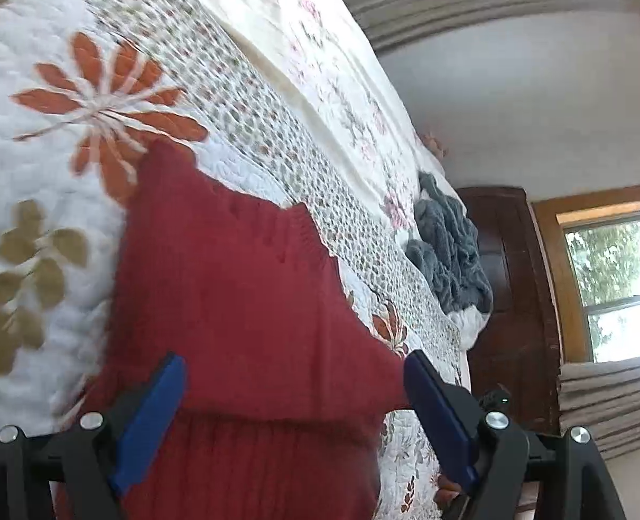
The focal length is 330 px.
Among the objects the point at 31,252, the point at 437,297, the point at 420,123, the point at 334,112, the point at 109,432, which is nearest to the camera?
the point at 109,432

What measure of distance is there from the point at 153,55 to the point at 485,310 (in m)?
1.440

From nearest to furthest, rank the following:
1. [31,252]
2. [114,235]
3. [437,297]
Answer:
1. [31,252]
2. [114,235]
3. [437,297]

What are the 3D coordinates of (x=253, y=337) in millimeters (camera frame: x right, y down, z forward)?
(-57, 66, 270)

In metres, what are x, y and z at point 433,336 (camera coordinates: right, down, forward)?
(0.355, 0.235, 0.954)

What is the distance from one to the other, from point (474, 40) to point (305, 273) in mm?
1809

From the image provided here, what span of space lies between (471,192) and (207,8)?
1789 millimetres

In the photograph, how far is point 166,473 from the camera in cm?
15.9

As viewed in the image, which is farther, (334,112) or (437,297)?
(437,297)

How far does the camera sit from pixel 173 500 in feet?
0.506

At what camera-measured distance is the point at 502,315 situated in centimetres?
136.3

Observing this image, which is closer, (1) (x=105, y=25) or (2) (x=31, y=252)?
(2) (x=31, y=252)

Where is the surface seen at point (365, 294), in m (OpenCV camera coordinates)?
(0.083, 0.061, 0.584)

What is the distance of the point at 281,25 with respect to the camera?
49.9 cm

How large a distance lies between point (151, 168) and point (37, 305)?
0.128m

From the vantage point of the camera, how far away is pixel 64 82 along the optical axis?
0.143 meters

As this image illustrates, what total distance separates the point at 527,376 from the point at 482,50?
5.621ft

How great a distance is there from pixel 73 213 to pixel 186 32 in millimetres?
261

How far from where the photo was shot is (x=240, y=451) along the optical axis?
0.223 m

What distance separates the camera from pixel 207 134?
11.41 inches

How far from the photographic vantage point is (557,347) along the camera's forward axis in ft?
3.936

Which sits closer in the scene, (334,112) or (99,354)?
(99,354)

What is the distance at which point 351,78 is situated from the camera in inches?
31.35
